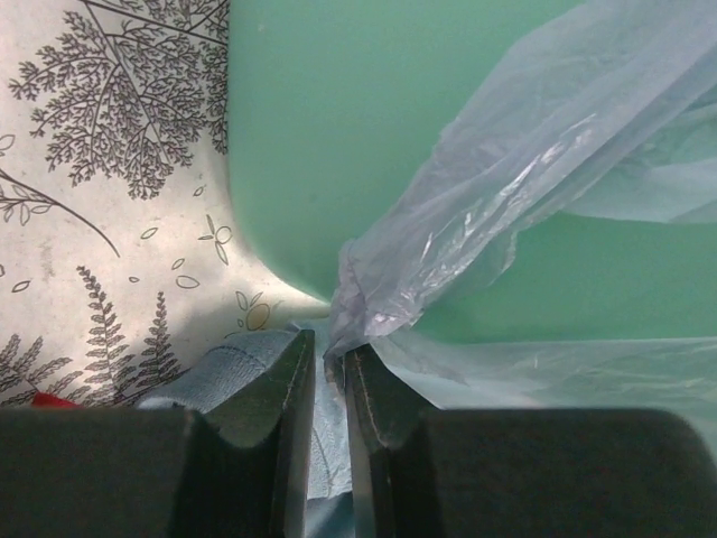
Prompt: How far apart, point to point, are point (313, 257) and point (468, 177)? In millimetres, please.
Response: 62 mm

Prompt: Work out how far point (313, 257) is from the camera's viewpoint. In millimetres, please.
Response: 174 mm

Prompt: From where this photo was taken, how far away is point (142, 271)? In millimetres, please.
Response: 144 mm

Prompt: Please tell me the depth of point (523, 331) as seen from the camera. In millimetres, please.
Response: 160 mm

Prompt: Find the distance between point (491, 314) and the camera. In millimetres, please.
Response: 157 mm

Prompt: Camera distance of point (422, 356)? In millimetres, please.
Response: 162 mm

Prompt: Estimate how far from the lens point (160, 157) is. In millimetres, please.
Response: 139 mm

